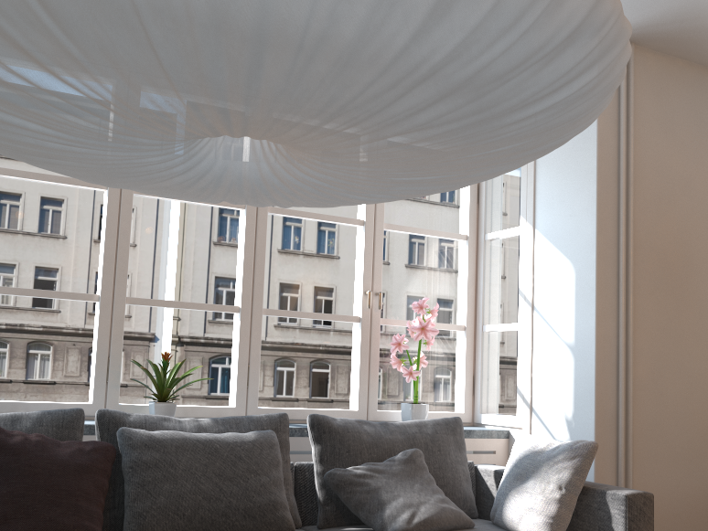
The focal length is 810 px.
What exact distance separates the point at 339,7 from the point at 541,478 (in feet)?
8.77

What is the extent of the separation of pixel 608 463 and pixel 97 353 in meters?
2.45

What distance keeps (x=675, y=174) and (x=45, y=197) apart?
5679 cm

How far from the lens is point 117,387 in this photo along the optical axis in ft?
12.2

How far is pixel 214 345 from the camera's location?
53.5m

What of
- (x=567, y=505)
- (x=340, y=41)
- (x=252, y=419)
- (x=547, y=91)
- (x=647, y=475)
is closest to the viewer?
(x=340, y=41)

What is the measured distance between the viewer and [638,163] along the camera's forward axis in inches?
162

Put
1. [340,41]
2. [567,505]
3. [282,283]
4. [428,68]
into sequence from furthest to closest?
[282,283] → [567,505] → [428,68] → [340,41]

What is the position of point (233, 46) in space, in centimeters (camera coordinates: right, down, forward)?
(-17, -30, 112)

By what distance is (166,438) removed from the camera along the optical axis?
3063 millimetres

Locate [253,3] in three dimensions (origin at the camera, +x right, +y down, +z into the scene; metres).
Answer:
(-0.13, -0.33, 1.04)

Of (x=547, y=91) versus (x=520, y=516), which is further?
(x=520, y=516)

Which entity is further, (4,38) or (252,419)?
(252,419)

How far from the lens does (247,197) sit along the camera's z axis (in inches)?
74.4

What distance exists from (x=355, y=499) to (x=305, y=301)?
50906 millimetres

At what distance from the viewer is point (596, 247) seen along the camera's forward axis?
12.9 ft

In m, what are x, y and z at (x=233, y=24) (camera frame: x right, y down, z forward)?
(-0.16, -0.32, 1.08)

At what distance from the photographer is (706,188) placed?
4.34 meters

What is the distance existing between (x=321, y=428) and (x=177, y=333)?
51.5m

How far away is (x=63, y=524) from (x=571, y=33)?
7.57ft

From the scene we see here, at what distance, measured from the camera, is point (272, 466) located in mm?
3186

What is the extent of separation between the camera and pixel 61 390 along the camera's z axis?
54.2 m

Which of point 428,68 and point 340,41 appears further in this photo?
point 428,68
